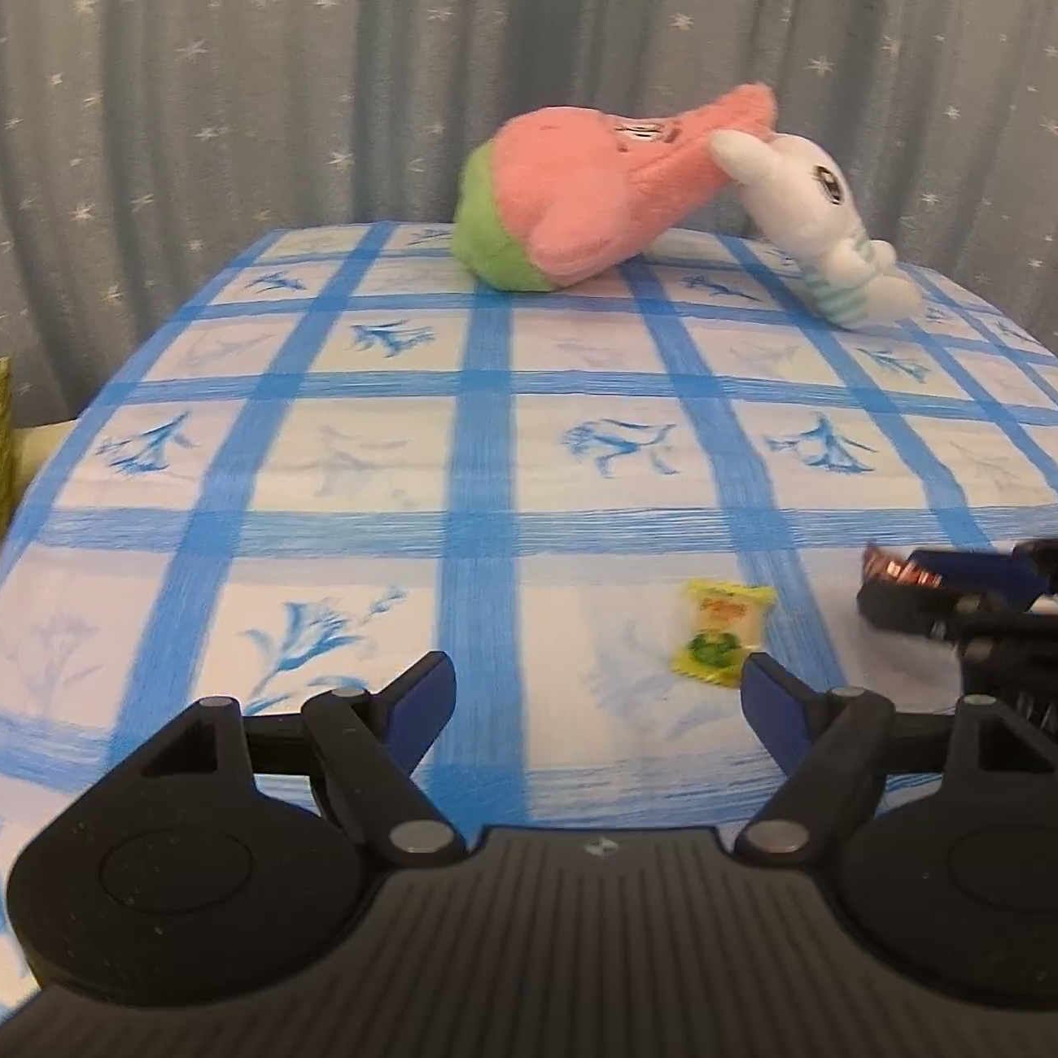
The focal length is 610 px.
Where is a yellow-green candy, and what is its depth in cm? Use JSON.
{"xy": [724, 633], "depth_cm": 19.8}
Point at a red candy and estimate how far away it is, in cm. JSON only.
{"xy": [902, 568], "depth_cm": 18.6}
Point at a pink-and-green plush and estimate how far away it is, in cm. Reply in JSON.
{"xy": [592, 196], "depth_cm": 32.5}
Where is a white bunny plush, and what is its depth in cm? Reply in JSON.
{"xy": [828, 229], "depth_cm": 34.8}
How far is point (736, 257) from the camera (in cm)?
51.2
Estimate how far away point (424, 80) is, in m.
0.46
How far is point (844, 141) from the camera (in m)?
0.52
